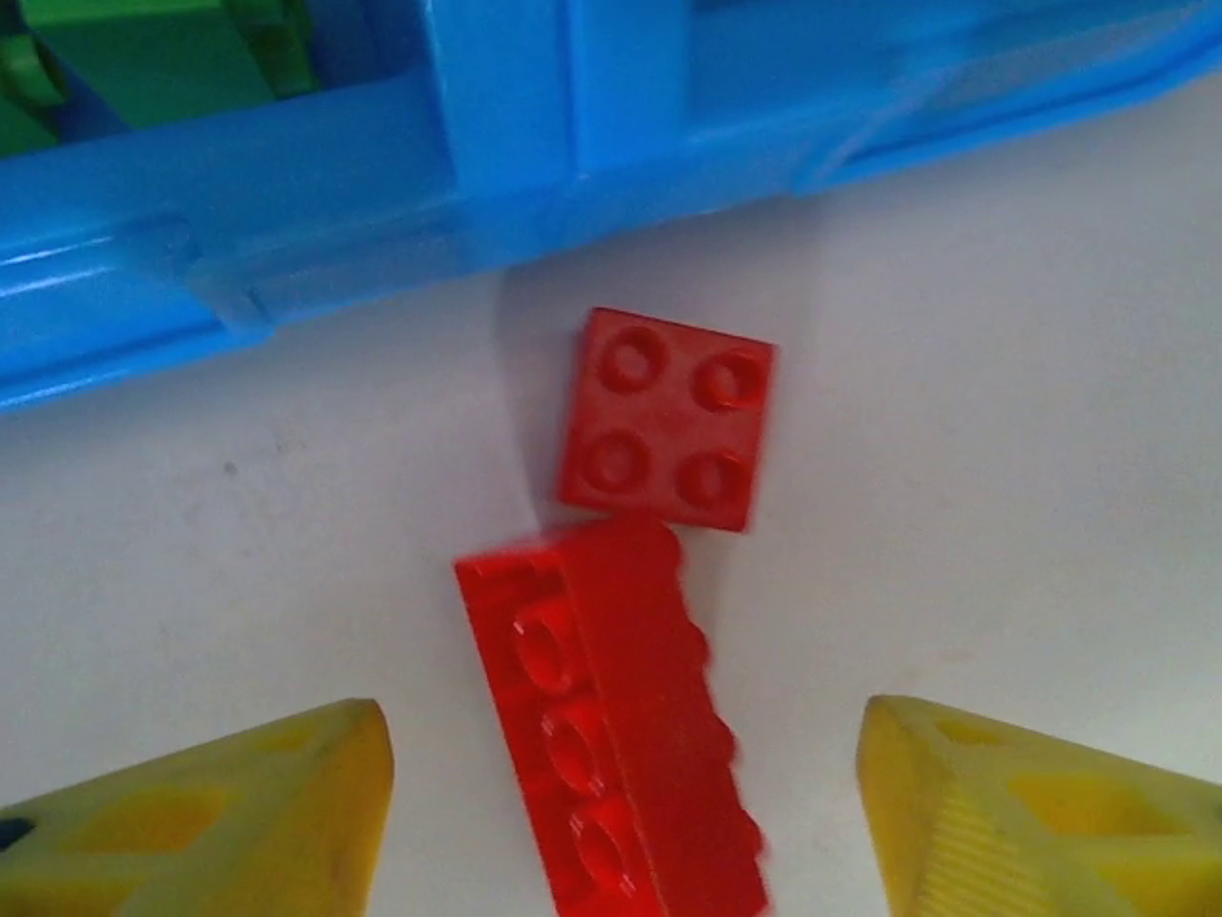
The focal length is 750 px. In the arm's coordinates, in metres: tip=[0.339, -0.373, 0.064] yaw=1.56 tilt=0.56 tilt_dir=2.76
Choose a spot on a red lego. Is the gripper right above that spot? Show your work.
Red lego: pixel (592, 650)
Where the gripper would land: (604, 709)
Offset right in the image ≈ -0.002 m
Offset up in the image ≈ 0.009 m
Image right, in the arm's axes = (cos(yaw), sin(yaw)) = (cos(1.56), sin(1.56)) = (0.011, 1.000)
Image up, in the arm's axes = (-sin(yaw), cos(yaw)) = (-1.000, 0.011)
Move = offset right × image right + offset up × image up = -0.002 × (0.011, 1.000) + 0.009 × (-1.000, 0.011) = (-0.009, -0.002) m
Goal = tip + move = (0.339, -0.373) + (-0.009, -0.002) = (0.330, -0.375) m
Distance to move = √((-0.009)² + (-0.002)²) = 0.009 m
Lined up (within 0.02 m)? 0.009 < 0.02, so yes
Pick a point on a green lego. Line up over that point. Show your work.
Green lego: pixel (163, 62)
Where the gripper would land: (604, 709)
Offset right in the image ≈ -0.055 m
Offset up in the image ≈ 0.081 m
Image right, in the arm's axes = (cos(yaw), sin(yaw)) = (cos(1.56), sin(1.56)) = (0.011, 1.000)
Image up, in the arm's axes = (-sin(yaw), cos(yaw)) = (-1.000, 0.011)
Move = offset right × image right + offset up × image up = -0.055 × (0.011, 1.000) + 0.081 × (-1.000, 0.011) = (-0.082, -0.054) m
Goal = tip + move = (0.339, -0.373) + (-0.082, -0.054) = (0.257, -0.427) m
Distance to move = √((-0.082)² + (-0.054)²) = 0.098 m
Already lined up (within 0.02 m)? 0.098 ≥ 0.02, so no
